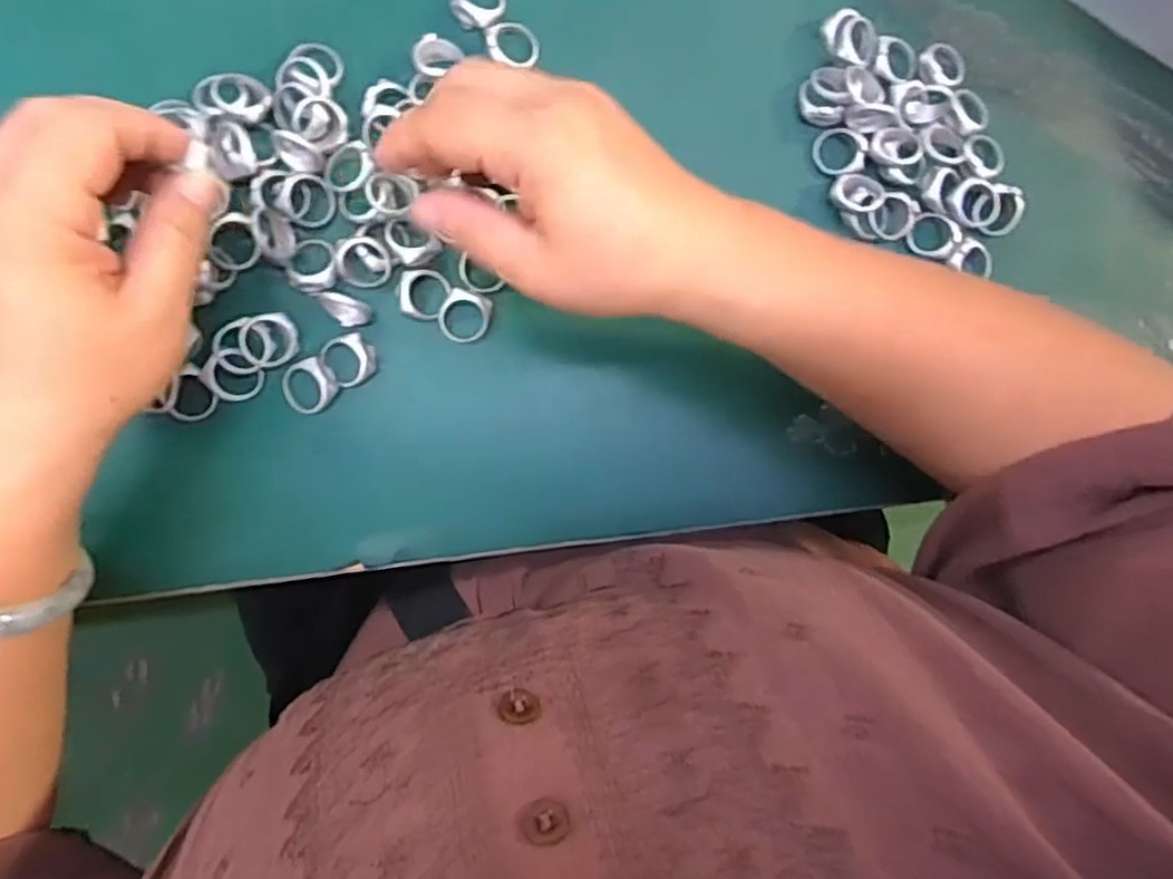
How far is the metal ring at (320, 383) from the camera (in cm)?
32.4
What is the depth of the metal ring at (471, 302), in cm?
33.5
